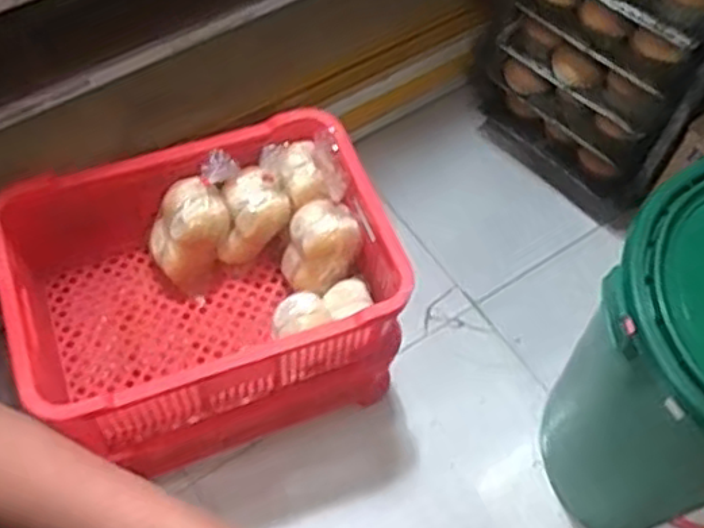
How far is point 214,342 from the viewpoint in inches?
48.00

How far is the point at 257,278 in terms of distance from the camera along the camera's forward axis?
127.1cm

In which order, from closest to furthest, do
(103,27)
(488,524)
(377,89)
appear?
(103,27)
(488,524)
(377,89)

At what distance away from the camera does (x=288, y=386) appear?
3.869 ft

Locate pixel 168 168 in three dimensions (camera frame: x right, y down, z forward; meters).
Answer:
(-0.277, -0.145, 1.189)

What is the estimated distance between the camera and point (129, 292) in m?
1.245

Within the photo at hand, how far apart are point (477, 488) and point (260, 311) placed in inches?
18.63

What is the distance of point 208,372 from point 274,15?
2.277ft

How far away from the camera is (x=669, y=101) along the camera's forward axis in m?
1.338

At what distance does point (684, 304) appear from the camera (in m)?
0.916

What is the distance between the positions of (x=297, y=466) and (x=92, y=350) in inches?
14.59

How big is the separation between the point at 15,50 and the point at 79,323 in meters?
0.408

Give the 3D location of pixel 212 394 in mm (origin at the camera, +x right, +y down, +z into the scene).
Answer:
(-194, 182, 1095)

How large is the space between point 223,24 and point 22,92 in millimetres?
330

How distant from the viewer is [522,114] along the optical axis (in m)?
1.617

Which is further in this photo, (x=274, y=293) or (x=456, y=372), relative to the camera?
(x=456, y=372)

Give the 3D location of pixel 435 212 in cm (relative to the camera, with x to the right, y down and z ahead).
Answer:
(16.8, -10.3, 158.4)

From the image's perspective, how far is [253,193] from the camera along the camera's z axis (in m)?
1.184

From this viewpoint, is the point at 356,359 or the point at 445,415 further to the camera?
the point at 445,415

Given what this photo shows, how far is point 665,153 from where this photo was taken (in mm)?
1415

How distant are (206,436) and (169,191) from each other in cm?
37.4

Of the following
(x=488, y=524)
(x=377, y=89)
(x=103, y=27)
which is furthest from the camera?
(x=377, y=89)

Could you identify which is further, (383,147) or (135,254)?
(383,147)
